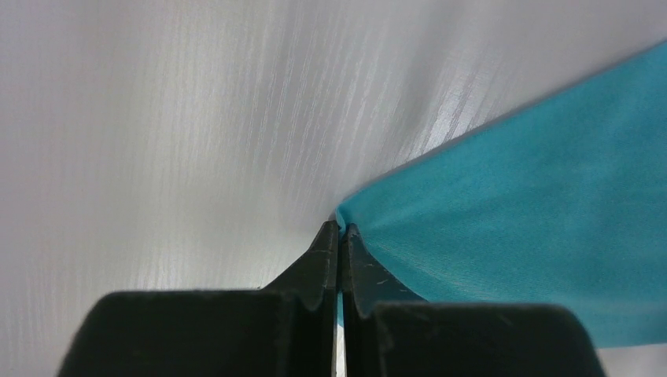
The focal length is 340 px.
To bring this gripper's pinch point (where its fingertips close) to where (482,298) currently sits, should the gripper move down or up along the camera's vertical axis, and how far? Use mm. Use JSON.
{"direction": "down", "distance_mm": 30}

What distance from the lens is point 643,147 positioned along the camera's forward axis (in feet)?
0.43

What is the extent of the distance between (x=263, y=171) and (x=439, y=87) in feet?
0.25

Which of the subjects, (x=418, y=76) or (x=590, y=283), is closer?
(x=418, y=76)

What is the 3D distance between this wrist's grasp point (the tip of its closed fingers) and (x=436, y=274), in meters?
0.05

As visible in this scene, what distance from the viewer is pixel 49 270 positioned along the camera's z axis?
0.16 m

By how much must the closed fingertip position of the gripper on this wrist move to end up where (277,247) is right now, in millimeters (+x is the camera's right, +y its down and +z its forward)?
(-29, 8, 7)

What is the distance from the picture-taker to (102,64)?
12.2 centimetres

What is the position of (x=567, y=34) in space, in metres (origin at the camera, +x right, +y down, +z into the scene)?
(0.081, -0.055, 0.119)

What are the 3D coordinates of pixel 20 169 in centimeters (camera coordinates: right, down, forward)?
(-13.2, -0.8, 13.9)

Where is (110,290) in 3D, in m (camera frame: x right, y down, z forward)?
(-0.114, 0.051, 0.167)

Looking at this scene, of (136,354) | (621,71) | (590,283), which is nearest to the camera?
(136,354)

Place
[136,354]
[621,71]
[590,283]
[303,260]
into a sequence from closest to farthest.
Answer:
1. [136,354]
2. [303,260]
3. [621,71]
4. [590,283]

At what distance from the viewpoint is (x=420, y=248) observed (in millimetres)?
147

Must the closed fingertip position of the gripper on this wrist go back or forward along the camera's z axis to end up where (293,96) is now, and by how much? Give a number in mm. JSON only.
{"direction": "back", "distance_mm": 22}

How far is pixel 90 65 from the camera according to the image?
4.80 inches

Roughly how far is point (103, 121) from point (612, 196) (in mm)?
205

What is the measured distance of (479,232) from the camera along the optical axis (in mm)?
144

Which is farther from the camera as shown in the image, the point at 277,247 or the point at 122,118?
the point at 277,247

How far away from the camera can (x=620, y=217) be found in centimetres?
13.9

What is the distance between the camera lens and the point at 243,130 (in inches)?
5.23

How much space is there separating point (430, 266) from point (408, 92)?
0.07 metres

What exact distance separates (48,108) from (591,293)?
0.24 metres

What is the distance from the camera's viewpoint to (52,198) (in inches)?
5.70

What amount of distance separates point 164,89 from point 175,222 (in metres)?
0.06

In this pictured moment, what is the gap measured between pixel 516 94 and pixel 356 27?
6.5 centimetres

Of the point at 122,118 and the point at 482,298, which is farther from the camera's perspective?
the point at 482,298
